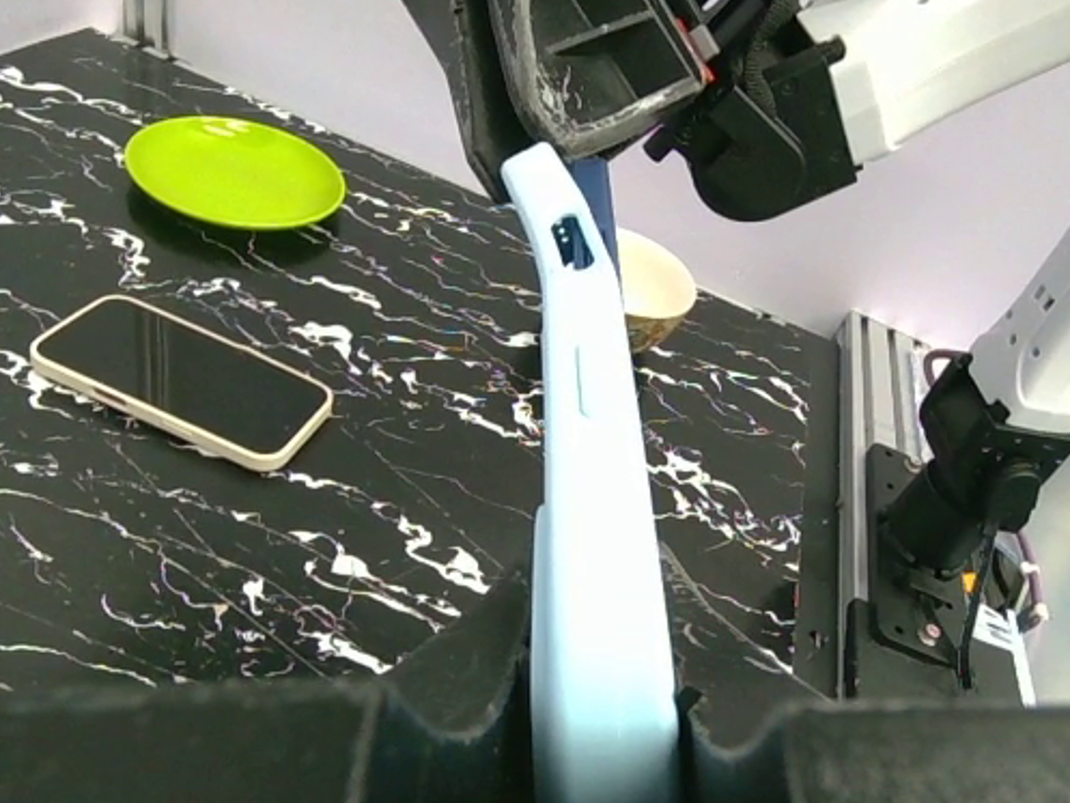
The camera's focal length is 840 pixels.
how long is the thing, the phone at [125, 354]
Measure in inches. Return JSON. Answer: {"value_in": 6}
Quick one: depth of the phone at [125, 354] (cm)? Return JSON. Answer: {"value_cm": 47}
